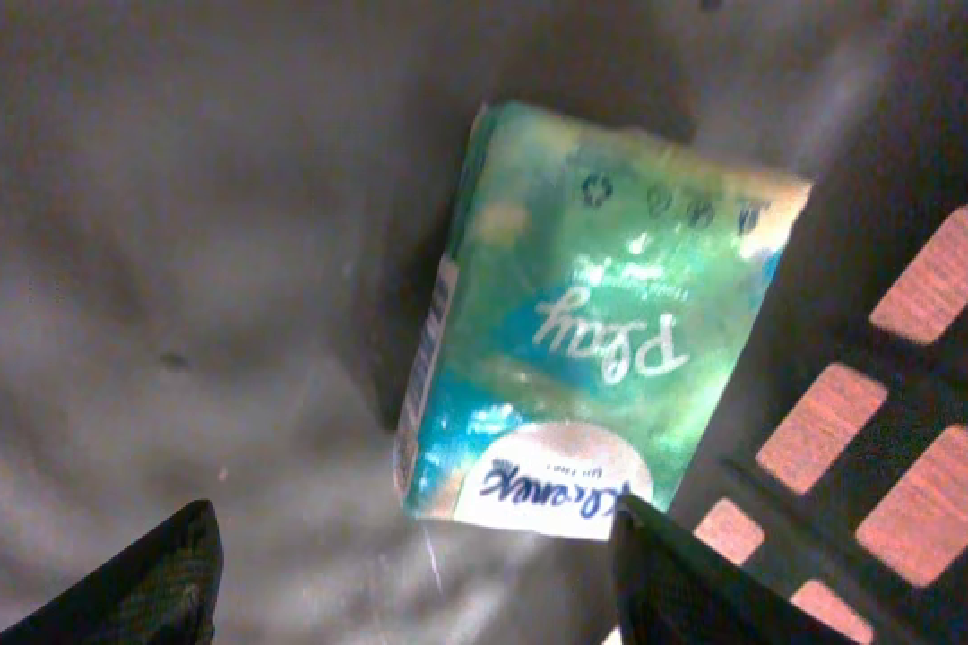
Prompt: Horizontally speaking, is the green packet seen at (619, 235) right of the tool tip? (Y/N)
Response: Y.

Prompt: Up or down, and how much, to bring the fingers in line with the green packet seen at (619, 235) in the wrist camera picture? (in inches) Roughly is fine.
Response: Up by 2 inches.

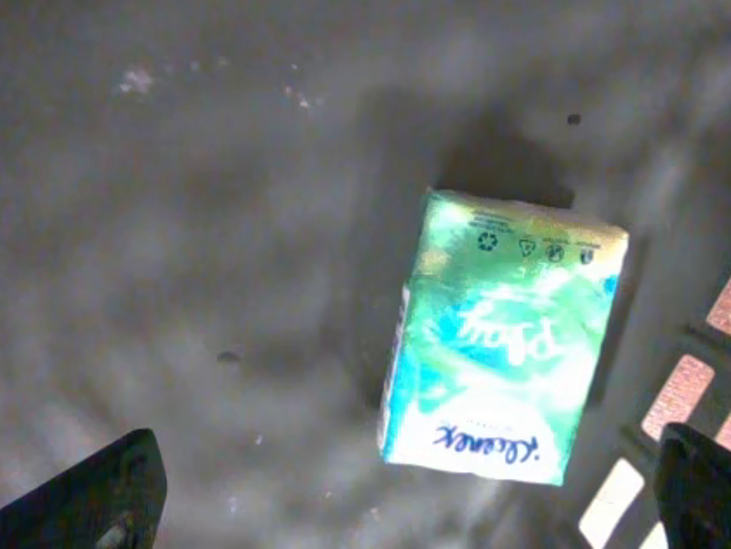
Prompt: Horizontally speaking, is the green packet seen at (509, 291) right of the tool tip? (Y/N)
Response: Y.

